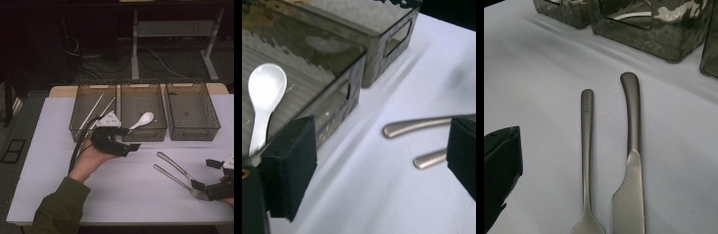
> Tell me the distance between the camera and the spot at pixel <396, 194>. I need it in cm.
approx. 20 cm
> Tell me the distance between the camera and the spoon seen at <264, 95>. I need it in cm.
approx. 25 cm
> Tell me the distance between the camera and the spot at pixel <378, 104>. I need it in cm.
approx. 27 cm
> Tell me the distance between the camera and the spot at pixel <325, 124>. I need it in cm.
approx. 21 cm
